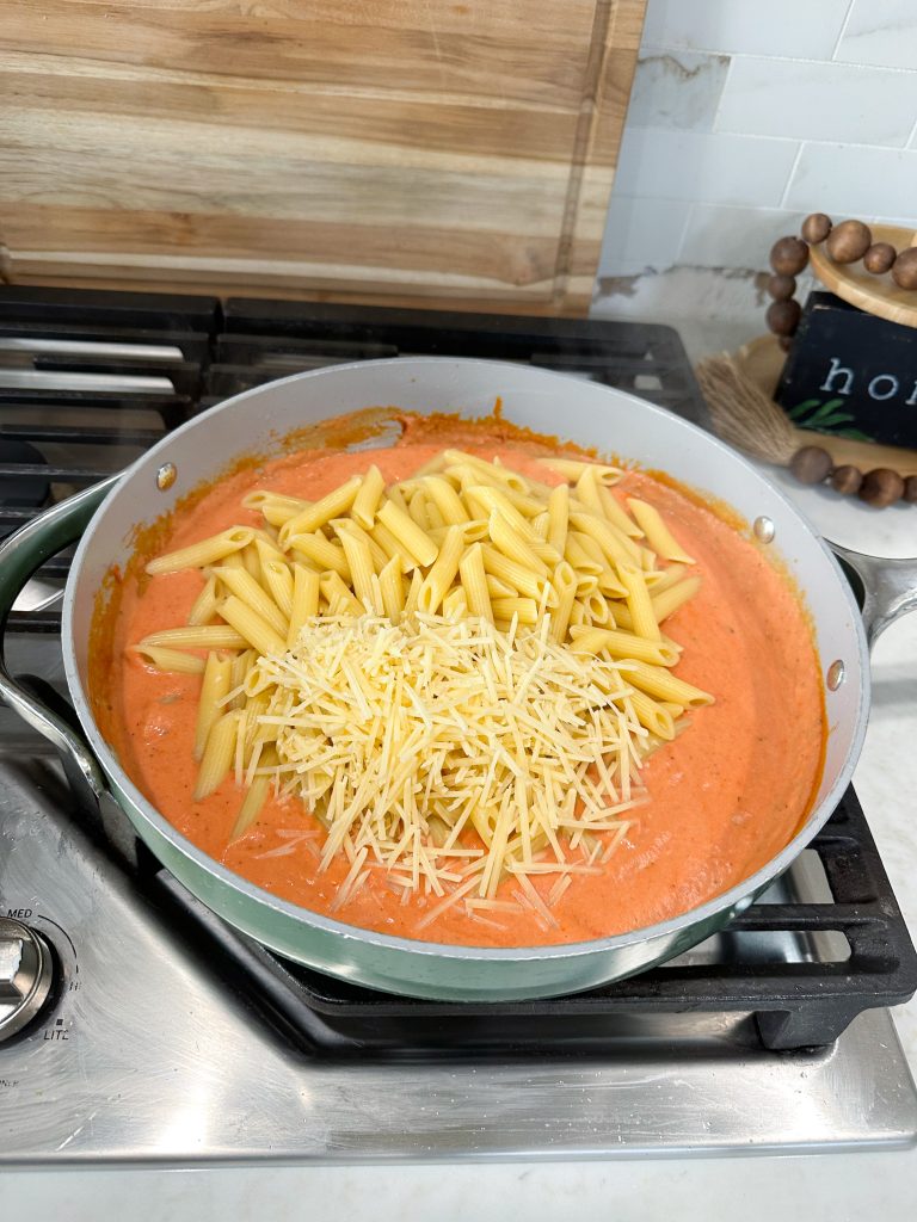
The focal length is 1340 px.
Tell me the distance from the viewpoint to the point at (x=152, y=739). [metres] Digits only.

0.516

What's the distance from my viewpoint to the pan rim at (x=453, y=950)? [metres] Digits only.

0.406

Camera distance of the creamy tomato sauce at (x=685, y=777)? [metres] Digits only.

0.524

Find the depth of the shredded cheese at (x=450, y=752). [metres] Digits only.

0.499

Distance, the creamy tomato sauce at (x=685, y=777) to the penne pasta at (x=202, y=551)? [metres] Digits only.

0.224

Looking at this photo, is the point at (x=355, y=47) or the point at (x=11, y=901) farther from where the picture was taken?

point at (x=355, y=47)

